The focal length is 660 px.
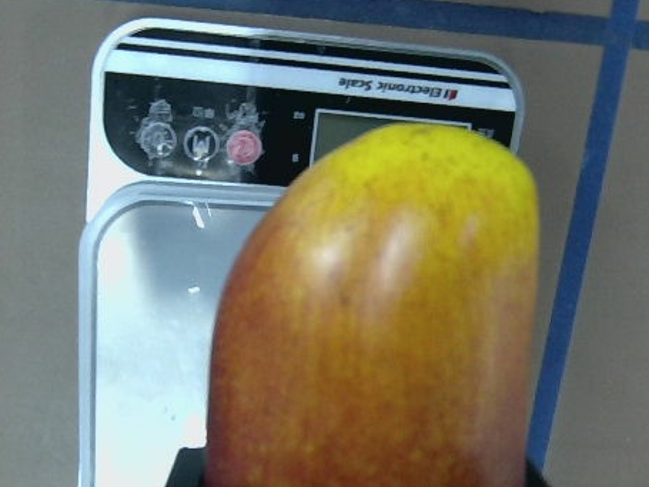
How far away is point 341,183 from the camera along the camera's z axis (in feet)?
0.418

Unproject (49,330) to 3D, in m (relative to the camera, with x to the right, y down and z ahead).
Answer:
(-0.106, 0.033, 0.247)

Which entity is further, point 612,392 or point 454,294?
point 612,392

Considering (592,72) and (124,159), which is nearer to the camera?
(124,159)

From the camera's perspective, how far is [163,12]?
23.1 cm

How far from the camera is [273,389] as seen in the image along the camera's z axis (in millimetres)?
122

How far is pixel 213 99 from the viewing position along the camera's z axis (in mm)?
220

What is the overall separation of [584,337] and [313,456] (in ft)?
0.639

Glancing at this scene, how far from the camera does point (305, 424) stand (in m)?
0.120

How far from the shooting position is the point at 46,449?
25.6 centimetres

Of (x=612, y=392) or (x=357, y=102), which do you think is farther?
(x=612, y=392)

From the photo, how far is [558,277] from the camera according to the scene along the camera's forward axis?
0.273 m

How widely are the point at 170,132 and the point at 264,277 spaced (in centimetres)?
11.1

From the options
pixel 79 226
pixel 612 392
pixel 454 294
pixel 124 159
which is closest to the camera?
pixel 454 294

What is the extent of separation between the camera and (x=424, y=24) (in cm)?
24.4

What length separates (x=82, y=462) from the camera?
232 millimetres

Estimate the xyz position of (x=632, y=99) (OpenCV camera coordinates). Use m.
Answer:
(0.117, -0.055, 0.262)

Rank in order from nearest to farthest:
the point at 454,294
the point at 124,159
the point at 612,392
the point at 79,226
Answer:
1. the point at 454,294
2. the point at 124,159
3. the point at 79,226
4. the point at 612,392

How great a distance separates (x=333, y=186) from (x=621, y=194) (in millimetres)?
183

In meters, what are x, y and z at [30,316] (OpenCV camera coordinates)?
(-0.112, 0.028, 0.245)

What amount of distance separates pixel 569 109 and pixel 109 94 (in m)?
0.169

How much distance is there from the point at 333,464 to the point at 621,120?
0.665 feet

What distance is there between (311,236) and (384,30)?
0.468 ft
